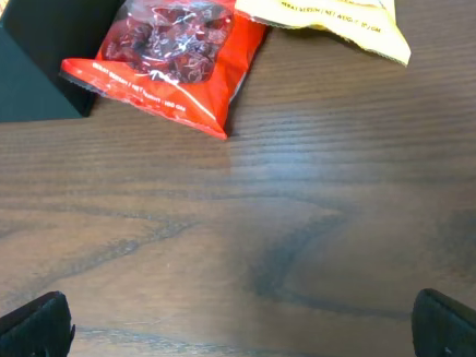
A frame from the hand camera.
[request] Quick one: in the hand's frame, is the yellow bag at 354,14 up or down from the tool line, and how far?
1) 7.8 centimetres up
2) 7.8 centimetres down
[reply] 1)
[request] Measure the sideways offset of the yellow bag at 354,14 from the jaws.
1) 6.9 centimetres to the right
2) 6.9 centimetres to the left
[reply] 1)
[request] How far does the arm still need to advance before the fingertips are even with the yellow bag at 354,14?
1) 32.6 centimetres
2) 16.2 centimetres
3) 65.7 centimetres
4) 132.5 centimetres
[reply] 2)
